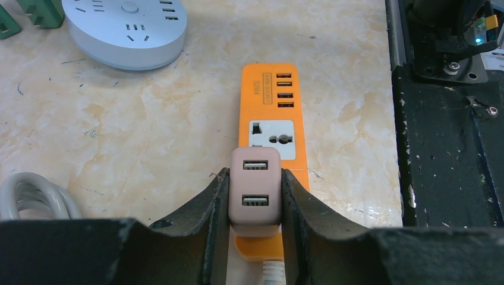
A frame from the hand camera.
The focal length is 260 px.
**left or right of the jaws: the orange socket strip located at [270, 102]**
Right

**how far in front of the tool tip is the orange socket strip located at [270, 102], along the approach**
Approx. 0.076 metres

